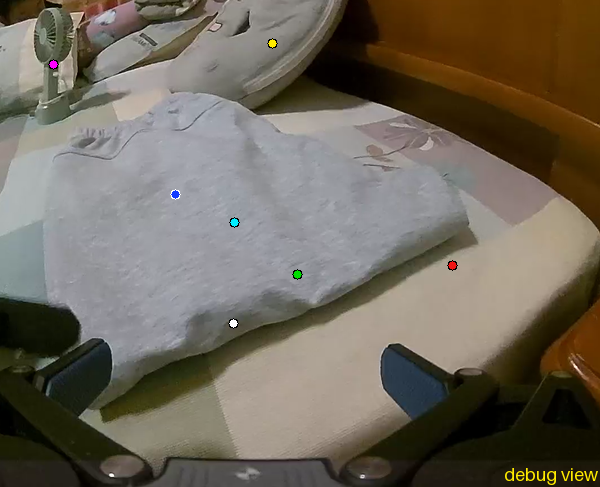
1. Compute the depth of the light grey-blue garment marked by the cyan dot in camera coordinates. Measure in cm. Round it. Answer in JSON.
{"answer_cm": 27}
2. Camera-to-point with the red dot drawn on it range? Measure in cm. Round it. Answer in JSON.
{"answer_cm": 26}
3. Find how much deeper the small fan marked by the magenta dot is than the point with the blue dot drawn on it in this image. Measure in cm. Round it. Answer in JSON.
{"answer_cm": 30}
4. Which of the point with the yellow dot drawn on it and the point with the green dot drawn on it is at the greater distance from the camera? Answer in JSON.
{"answer": "point with the yellow dot drawn on it"}
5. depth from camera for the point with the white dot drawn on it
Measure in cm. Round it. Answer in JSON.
{"answer_cm": 21}
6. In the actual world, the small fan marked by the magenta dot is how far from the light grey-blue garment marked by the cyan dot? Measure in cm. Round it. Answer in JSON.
{"answer_cm": 59}
